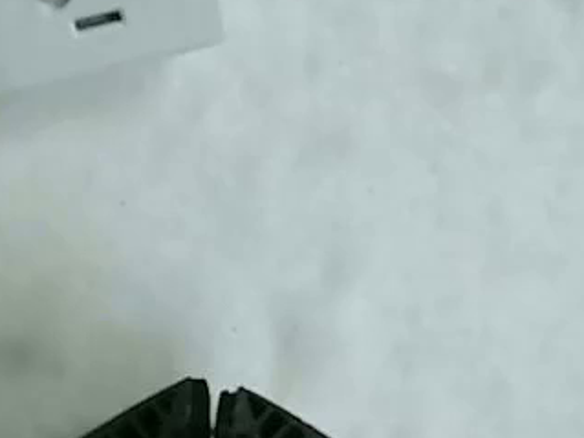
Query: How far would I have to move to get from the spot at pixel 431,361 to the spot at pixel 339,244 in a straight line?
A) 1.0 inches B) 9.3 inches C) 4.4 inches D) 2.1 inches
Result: A
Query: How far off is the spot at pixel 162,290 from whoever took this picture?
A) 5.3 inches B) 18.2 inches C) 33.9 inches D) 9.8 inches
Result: A
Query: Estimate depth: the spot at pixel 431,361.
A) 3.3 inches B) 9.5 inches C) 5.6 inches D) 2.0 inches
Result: C
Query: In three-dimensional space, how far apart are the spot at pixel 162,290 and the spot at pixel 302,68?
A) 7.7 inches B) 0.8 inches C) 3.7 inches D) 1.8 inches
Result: D
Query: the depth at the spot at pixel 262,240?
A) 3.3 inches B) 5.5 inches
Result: B
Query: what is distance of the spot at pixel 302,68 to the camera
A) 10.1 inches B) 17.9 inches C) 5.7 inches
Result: C
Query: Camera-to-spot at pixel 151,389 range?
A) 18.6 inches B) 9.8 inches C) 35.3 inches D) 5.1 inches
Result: D
